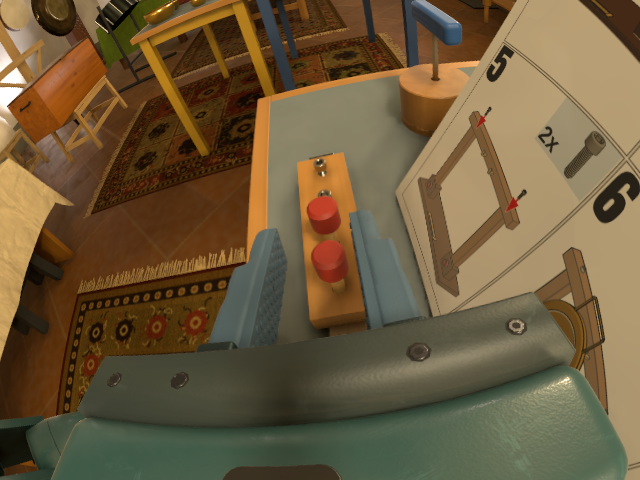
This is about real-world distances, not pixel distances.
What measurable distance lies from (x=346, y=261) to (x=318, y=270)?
0.01 meters

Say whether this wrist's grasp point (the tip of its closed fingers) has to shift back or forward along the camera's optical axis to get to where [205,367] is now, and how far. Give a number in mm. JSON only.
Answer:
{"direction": "back", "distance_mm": 88}

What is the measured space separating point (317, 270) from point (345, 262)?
0.59 inches

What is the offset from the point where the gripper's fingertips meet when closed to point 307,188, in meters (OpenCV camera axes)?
(-0.008, -0.039, 0.096)

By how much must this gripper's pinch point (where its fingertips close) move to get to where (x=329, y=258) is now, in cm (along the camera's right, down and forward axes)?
(0.6, 1.0, 0.9)

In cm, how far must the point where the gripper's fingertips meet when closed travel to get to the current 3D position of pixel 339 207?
8.3

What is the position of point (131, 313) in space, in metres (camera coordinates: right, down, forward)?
(-0.781, 0.305, 1.166)

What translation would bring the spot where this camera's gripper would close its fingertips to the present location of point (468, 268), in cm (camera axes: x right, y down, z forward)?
(8.1, 1.6, 0.9)

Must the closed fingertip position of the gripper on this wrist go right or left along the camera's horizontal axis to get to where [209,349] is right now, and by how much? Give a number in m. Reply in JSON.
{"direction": "left", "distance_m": 0.029}

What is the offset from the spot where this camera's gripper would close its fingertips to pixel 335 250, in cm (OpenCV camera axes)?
(0.9, 0.6, 1.1)

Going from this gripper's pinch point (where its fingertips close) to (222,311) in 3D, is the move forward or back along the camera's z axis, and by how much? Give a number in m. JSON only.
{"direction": "back", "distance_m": 0.051}

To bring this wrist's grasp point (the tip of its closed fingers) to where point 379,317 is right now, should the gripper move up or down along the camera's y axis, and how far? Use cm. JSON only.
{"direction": "down", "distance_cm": 2.2}

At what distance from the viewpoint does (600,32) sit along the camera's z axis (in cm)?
7.9

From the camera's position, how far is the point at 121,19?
2545 mm

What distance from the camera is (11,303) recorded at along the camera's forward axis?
3.120ft

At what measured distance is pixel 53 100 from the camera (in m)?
1.60

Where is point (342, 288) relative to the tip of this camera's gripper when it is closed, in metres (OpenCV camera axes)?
(0.015, 0.030, 0.038)

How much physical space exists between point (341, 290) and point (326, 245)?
0.125ft

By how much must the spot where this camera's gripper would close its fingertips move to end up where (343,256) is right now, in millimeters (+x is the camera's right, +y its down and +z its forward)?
(13, 9, 9)

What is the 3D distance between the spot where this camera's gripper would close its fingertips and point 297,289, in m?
0.08
